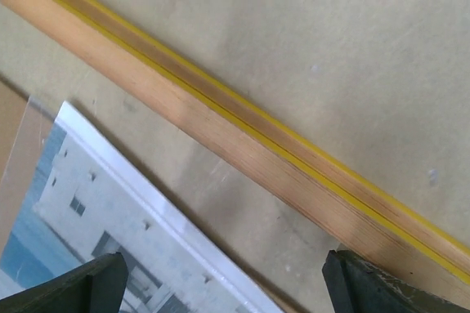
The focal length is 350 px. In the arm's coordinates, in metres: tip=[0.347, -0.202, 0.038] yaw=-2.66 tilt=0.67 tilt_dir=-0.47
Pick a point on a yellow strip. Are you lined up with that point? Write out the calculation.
Yellow strip: pixel (167, 73)
Going straight down, the gripper lands at: (246, 242)
Error right in the picture ≈ -0.035 m
Error up in the picture ≈ 0.075 m
Picture right, in the arm's axes = (cos(yaw), sin(yaw)) = (cos(-2.66), sin(-2.66)) = (-0.886, -0.463)
Picture up, in the arm's axes = (-sin(yaw), cos(yaw)) = (0.463, -0.886)
Move = error right * picture right + error up * picture up = -0.035 * (-0.886, -0.463) + 0.075 * (0.463, -0.886) = (0.066, -0.050) m
Goal = tip + move = (0.347, -0.202) + (0.066, -0.050) = (0.413, -0.252) m
Length of the move = sqrt(0.066^2 + (-0.050)^2) = 0.083 m
Lined up (within 0.02 m)? 0.083 >= 0.02, so no
